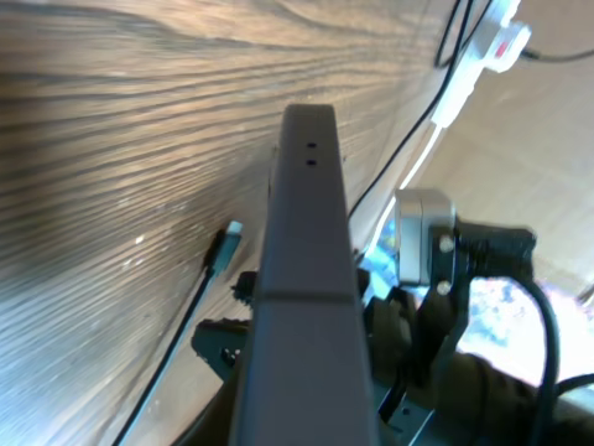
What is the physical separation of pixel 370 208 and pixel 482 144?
1.553 feet

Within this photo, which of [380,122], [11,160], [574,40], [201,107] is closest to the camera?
[11,160]

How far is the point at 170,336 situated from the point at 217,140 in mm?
121

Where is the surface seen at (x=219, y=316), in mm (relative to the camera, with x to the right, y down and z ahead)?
(-53, 64, 272)

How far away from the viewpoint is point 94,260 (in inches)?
5.16

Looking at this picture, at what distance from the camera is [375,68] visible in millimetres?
266

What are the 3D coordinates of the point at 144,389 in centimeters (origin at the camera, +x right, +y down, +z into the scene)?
(-8.9, 9.6, 22.7)

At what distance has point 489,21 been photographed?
0.51m

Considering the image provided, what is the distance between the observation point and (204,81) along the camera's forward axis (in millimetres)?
130

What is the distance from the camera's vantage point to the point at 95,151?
4.23 inches

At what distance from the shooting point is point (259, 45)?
0.475ft

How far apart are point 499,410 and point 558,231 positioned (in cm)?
82.9

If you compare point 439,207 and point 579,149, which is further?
point 579,149

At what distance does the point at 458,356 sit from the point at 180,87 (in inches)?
7.21

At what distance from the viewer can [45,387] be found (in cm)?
14.4

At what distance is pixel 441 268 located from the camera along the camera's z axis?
18.8 centimetres

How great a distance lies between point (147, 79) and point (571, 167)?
93.2 centimetres

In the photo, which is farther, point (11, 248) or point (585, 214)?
point (585, 214)

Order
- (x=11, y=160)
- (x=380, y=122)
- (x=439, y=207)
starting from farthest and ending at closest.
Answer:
(x=380, y=122), (x=439, y=207), (x=11, y=160)

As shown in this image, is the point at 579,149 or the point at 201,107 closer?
the point at 201,107

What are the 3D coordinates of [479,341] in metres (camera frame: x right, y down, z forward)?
(0.471, 0.307, 1.063)

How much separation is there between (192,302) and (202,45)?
0.448 ft

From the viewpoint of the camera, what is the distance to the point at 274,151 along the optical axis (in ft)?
0.67
